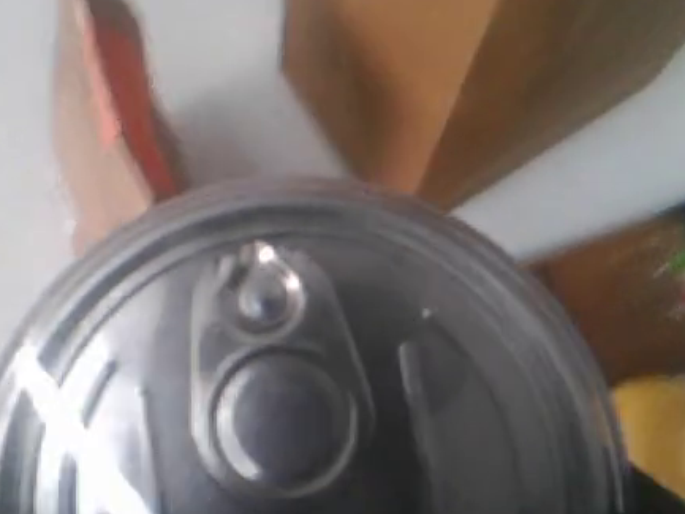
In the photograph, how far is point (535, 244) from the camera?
1.630 feet

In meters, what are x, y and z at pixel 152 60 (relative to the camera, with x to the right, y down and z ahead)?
(-0.127, -0.132, 0.516)

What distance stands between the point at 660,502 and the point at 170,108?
1.486ft

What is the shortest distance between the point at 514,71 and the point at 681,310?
0.668 ft

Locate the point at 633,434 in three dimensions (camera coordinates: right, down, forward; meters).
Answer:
(0.117, 0.072, 0.327)

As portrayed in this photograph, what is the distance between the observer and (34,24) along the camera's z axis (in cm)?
52.3

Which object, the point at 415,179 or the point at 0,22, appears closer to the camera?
the point at 415,179

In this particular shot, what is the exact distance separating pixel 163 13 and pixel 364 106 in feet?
0.665

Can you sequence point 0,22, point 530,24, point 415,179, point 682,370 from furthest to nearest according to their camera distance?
point 0,22
point 682,370
point 415,179
point 530,24

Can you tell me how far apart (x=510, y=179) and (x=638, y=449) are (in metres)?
0.227

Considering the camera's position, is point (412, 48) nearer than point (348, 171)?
Yes

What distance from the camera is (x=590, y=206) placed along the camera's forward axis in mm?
512

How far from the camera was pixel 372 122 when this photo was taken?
0.412m

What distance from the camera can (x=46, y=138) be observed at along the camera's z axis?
0.491m

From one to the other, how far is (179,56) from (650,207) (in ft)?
1.058

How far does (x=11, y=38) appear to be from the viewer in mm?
517

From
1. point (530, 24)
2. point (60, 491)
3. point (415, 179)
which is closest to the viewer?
point (60, 491)

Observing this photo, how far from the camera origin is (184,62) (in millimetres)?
518

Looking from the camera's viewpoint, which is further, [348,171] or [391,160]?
[348,171]

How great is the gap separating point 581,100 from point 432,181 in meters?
0.110

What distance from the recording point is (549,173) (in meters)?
0.518

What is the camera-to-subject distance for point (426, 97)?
346 millimetres

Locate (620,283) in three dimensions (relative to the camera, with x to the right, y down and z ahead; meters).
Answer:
(0.160, 0.016, 0.466)
